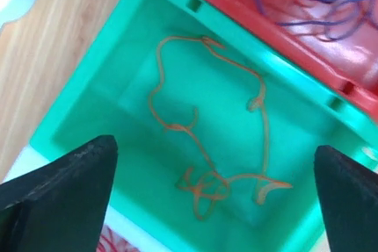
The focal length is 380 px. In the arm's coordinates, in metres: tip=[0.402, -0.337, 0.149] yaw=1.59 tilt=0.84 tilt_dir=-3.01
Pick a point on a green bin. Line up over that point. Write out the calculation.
Green bin: pixel (100, 71)
Spot straight below the gripper: (238, 120)
Error right in the image ≈ -0.070 m
Error up in the image ≈ 0.031 m
Image right, in the arm's axes = (cos(yaw), sin(yaw)) = (cos(1.59), sin(1.59)) = (-0.019, 1.000)
Image up, in the arm's axes = (-sin(yaw), cos(yaw)) = (-1.000, -0.019)
Move = error right · image right + error up · image up = -0.070 · (-0.019, 1.000) + 0.031 · (-1.000, -0.019) = (-0.030, -0.071) m
Target = tip + move = (0.402, -0.337) + (-0.030, -0.071) = (0.372, -0.408) m
Length of the move = √((-0.030)² + (-0.071)²) = 0.077 m
Lined up already (within 0.02 m)? 0.077 ≥ 0.02, so no
